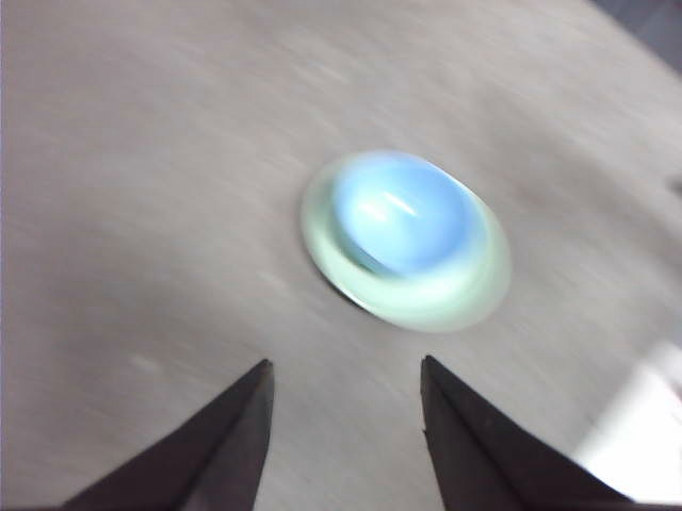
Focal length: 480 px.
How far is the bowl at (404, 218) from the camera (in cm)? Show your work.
Real size ≈ 14.2 cm
Opposite edges: (334, 213), (474, 213)
Size in pixels = 474 − 334 = 140 px
Distance from the camera = focal length × real size ÷ size in pixels = 480 × 14.2 ÷ 140 = 48.7 cm
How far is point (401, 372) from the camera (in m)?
0.437
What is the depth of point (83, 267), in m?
0.416
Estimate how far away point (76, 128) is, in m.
0.484
